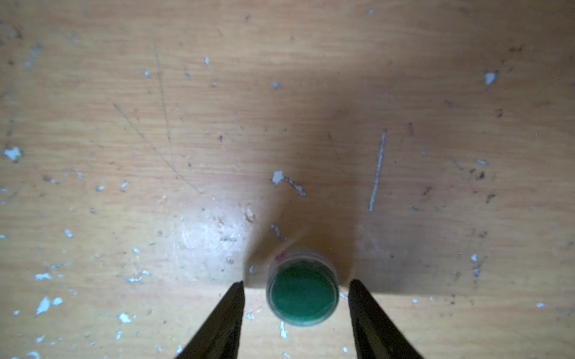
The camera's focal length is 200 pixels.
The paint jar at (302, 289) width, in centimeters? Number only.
3.0

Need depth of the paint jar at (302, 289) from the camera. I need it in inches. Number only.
3.3

